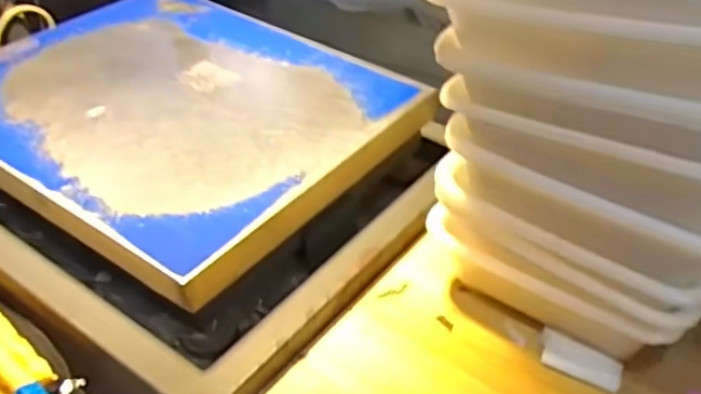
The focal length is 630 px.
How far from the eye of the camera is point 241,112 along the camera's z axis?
74.8 cm

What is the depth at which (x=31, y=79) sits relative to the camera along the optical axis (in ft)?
2.568

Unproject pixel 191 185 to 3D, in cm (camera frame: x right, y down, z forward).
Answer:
(-15.2, -1.0, 64.2)

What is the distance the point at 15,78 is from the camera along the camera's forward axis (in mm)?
789

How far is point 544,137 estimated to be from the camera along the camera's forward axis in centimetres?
53.7

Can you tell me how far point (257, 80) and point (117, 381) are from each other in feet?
1.251

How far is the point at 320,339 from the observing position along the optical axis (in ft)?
2.110

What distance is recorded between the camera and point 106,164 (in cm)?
65.2

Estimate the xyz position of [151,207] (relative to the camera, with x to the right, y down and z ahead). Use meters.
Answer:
(-0.185, 0.012, 0.623)

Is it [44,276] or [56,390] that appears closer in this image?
[56,390]

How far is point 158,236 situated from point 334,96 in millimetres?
281

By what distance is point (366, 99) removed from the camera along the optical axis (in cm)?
76.2

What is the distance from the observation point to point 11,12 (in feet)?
3.040

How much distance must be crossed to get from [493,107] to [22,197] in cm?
48.2

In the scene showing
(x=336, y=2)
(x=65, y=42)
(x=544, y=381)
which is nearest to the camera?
(x=544, y=381)

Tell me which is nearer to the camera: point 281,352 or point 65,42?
point 281,352

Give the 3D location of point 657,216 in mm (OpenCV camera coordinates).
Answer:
(258, 16, 503)

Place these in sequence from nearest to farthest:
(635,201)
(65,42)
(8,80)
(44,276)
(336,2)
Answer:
(635,201) < (44,276) < (8,80) < (65,42) < (336,2)

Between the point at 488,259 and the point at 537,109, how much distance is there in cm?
16.7

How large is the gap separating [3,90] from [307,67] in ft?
1.114

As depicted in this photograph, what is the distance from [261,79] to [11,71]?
28.9cm

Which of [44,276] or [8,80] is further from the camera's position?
[8,80]

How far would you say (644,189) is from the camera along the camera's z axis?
0.501m
